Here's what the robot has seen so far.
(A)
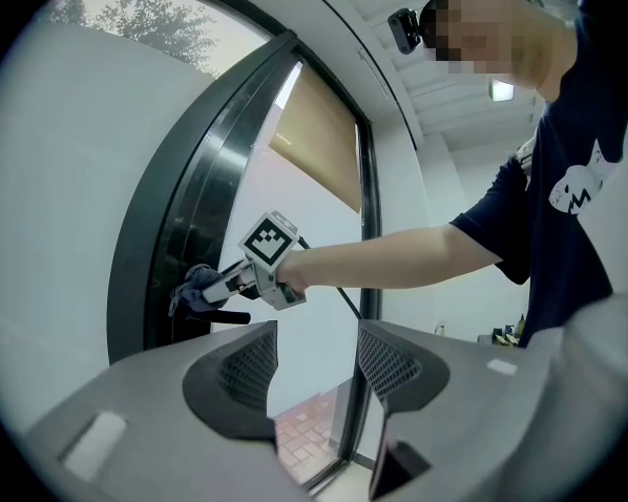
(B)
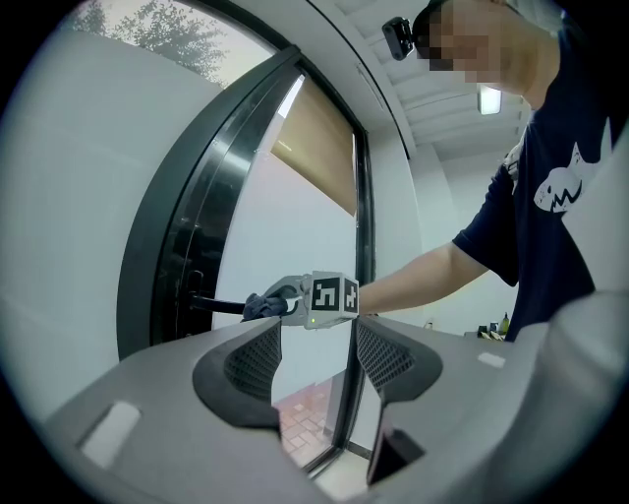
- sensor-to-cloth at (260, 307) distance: 25.9 centimeters
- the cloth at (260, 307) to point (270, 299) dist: 2.5 centimeters
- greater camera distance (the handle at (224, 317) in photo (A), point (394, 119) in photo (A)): point (394, 119) in photo (A)
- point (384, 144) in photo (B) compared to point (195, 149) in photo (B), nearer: point (195, 149) in photo (B)
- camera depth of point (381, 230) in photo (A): 89.6 centimeters
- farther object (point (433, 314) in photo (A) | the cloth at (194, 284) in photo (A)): point (433, 314) in photo (A)
